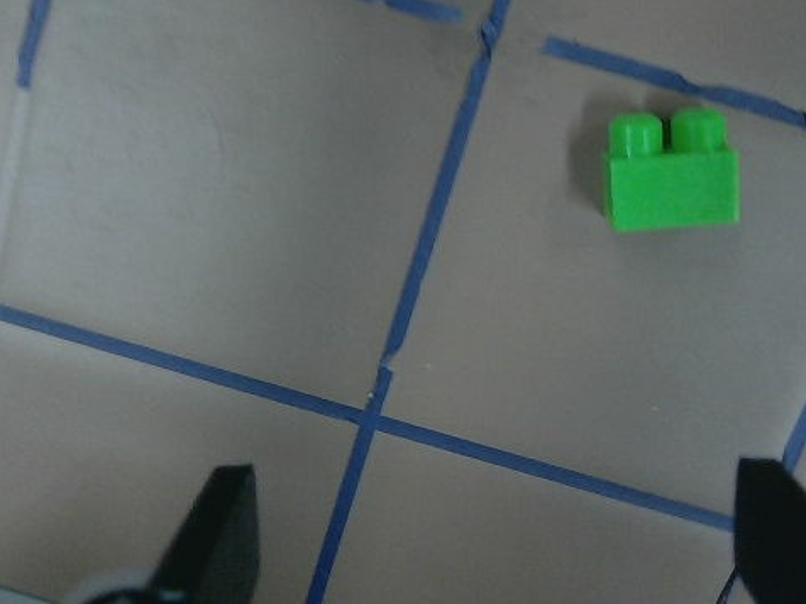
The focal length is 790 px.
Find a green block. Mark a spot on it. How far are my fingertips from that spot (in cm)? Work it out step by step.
Where the fingertips would meet: at (491, 481), depth ≈ 16.0 cm
Green block: at (671, 173), depth ≈ 39.6 cm
Ahead = object depth - fingertip depth = 39.6 - 16.0 = 23.6 cm
Right of the fingertips ≈ 10.8 cm
Down from the fingertips ≈ -7.0 cm
Distance = sqrt(ahead^2 + right^2 + down^2) = sqrt(23.6^2 + 10.8^2 + (-7.0)^2) = 26.9 cm
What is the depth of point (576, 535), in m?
0.48
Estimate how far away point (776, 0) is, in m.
0.41
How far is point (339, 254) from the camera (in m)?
0.45
